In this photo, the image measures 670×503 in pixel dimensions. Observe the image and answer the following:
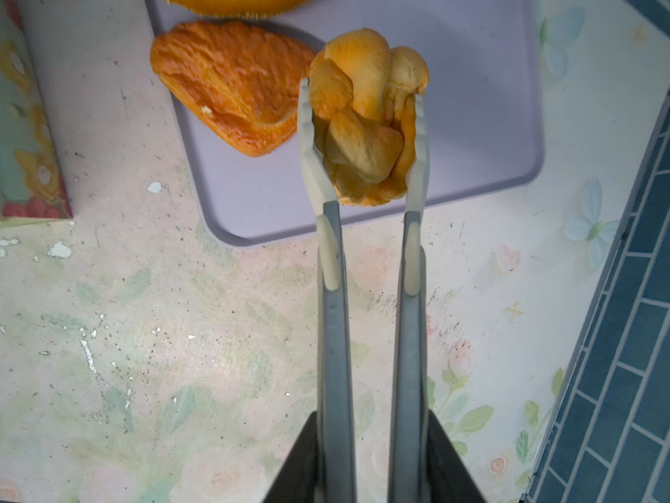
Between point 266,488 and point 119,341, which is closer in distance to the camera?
point 119,341

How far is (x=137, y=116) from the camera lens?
28.0 cm

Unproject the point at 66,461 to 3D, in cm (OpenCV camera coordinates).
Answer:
(-25.4, 18.8, 29.6)

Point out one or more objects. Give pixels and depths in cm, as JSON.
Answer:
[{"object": "lilac tray", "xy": [480, 130], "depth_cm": 31.5}, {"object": "knotted roll", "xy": [363, 117], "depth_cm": 13.5}]

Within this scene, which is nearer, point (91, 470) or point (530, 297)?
point (91, 470)

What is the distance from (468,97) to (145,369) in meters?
0.431

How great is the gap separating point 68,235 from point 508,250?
0.456 meters

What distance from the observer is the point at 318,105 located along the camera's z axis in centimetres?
13.4

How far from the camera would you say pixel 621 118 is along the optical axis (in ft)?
1.113

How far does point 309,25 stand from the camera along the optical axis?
0.934 feet

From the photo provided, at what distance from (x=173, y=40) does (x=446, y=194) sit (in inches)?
10.92

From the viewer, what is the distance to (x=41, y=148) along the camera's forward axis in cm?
25.8

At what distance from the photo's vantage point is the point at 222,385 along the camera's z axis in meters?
0.307

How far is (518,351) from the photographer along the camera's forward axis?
0.349 metres

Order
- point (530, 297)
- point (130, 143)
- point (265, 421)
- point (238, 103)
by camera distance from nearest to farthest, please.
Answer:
point (238, 103) < point (130, 143) < point (265, 421) < point (530, 297)

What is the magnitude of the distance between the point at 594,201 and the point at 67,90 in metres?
0.579

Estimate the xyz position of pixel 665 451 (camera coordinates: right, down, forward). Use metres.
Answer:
(0.398, 0.225, 0.285)

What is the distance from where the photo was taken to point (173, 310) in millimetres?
296
